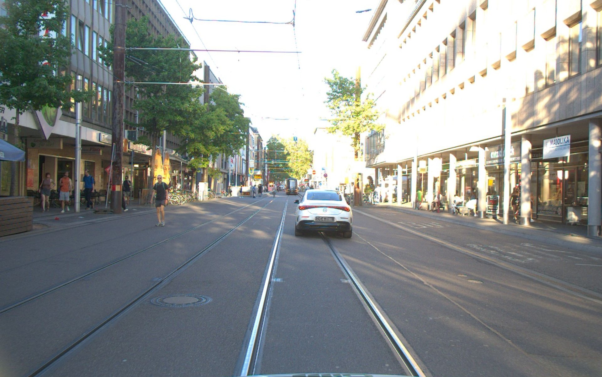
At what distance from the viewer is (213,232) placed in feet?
56.0

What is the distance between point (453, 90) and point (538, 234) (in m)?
17.0

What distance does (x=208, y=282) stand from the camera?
812 centimetres

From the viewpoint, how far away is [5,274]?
853cm

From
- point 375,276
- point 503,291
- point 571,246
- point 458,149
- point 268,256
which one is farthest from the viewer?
point 458,149

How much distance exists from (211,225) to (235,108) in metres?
37.2

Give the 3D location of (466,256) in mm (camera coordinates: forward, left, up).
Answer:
(12591, -3997, -1683)

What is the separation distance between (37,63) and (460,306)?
48.0 feet

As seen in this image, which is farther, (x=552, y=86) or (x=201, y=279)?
(x=552, y=86)

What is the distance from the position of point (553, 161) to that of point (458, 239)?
34.9 feet

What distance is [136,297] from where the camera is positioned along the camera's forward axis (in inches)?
275

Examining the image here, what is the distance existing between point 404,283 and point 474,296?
1.15m

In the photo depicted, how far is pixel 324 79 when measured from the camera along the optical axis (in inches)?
1762

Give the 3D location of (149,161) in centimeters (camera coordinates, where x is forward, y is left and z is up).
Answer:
(3920, 1214, 176)

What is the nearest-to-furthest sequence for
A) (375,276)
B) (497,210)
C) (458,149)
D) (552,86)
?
(375,276) < (552,86) < (497,210) < (458,149)

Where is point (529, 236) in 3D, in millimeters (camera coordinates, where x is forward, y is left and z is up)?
(17088, -7554, -1630)

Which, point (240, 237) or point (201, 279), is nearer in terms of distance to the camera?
point (201, 279)

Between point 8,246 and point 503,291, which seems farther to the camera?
point 8,246

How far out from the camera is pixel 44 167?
27.8 meters

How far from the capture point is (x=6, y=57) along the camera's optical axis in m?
15.3

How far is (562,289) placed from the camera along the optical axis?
871 centimetres

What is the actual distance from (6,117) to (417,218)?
64.5 ft

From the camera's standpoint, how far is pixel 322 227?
1504 cm
